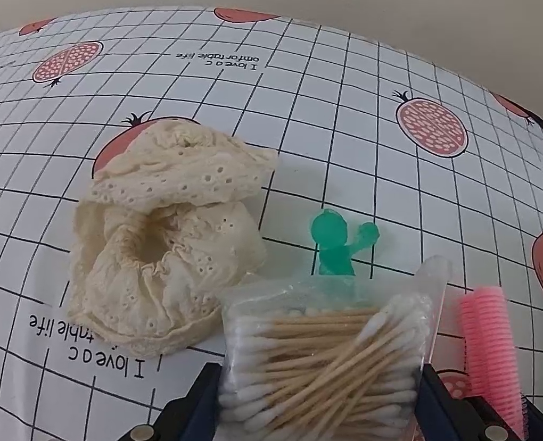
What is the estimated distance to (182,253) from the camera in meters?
0.118

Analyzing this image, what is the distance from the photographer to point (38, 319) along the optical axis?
0.125 m

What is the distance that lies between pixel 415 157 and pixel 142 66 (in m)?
0.212

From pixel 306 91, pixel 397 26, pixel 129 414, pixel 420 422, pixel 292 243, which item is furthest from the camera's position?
pixel 397 26

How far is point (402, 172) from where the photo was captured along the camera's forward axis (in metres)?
0.190

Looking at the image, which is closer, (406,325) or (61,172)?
(406,325)

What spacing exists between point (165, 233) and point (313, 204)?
3.05 inches

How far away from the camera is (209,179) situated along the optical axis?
0.114 m

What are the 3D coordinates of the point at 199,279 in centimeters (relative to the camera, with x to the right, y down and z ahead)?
(-2.6, 2.0, 11.4)

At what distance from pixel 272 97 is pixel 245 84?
2.4 cm

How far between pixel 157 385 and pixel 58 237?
0.309 feet

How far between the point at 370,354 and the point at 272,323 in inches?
1.31

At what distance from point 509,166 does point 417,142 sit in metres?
0.092

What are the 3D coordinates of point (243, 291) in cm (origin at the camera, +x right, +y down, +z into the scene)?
(-1.0, 2.3, 10.6)

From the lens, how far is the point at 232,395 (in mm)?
93

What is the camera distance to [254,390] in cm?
9.2

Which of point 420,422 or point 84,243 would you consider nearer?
point 420,422

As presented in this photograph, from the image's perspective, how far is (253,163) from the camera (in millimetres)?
128

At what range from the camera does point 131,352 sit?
12.4 centimetres

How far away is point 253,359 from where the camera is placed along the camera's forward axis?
96mm

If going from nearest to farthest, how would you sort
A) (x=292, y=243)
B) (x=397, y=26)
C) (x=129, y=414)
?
(x=129, y=414) < (x=292, y=243) < (x=397, y=26)

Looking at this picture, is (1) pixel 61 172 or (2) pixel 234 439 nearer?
(2) pixel 234 439

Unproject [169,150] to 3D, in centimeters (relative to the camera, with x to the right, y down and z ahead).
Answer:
(-4.0, -2.8, 12.1)
